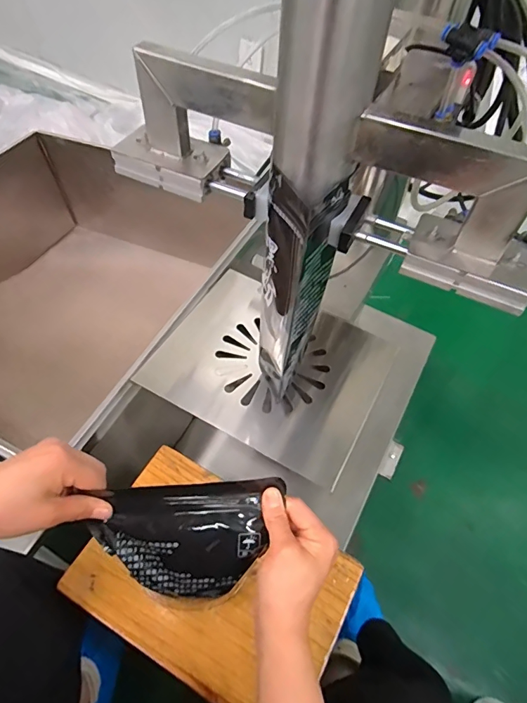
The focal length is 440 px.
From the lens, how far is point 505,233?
0.354 metres

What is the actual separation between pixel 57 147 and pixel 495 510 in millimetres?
1413

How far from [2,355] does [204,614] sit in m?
0.845

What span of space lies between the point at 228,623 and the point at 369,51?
572mm

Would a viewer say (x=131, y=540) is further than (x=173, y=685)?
No

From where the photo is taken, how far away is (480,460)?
3.463ft

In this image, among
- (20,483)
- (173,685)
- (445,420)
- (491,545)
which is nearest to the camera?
(20,483)

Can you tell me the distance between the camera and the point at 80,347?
1.091 m

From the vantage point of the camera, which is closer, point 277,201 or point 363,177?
point 277,201

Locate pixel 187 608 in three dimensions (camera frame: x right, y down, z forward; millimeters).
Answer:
(-89, 301, 521)

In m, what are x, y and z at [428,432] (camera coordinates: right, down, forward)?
(0.407, 0.200, 1.093)

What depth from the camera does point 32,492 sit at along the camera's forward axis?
1.081ft

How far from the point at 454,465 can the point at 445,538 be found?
0.177 m

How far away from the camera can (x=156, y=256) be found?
121.1 cm

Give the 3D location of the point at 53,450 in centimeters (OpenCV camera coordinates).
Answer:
(-16.2, 7.6, 34.3)

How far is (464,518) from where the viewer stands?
0.992 metres

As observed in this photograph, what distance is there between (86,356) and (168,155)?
0.742 metres

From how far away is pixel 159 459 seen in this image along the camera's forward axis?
2.049 ft

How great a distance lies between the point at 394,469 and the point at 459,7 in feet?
2.781

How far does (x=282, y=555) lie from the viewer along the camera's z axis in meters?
0.362

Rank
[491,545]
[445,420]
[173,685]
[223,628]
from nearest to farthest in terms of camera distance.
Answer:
[223,628], [173,685], [491,545], [445,420]

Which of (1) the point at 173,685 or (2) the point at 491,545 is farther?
(2) the point at 491,545

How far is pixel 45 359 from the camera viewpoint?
3.528 feet
